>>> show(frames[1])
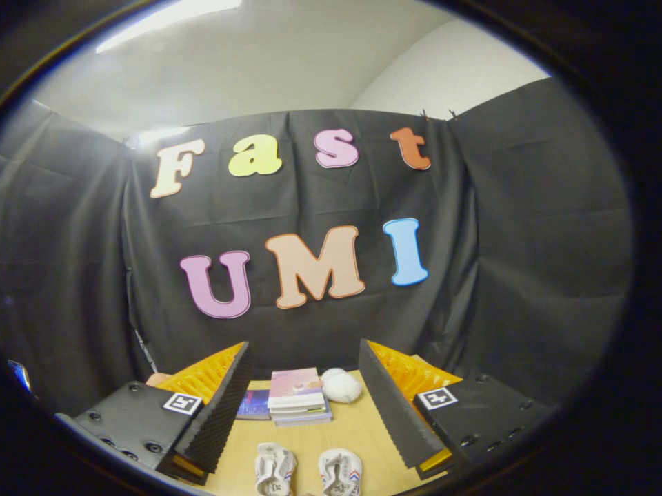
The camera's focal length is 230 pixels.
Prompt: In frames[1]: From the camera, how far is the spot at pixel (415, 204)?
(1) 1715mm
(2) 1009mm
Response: 2

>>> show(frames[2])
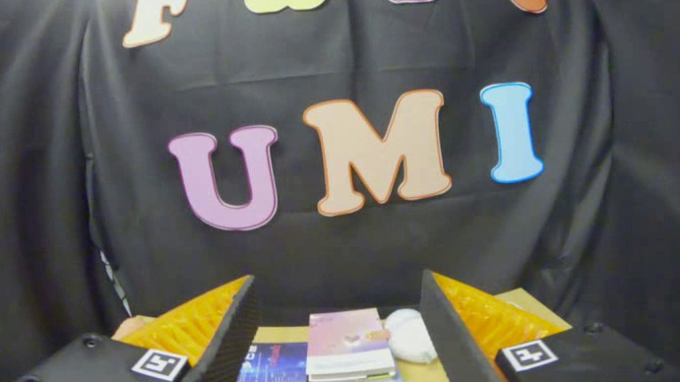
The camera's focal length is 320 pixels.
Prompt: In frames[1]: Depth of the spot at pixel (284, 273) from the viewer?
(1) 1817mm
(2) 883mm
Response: 2

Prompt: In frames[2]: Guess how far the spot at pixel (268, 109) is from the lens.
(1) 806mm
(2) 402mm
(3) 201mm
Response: 1

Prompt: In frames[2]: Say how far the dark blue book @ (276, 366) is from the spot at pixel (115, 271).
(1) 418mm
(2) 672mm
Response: 2

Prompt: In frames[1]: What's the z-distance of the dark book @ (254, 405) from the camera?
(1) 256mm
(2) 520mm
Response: 2

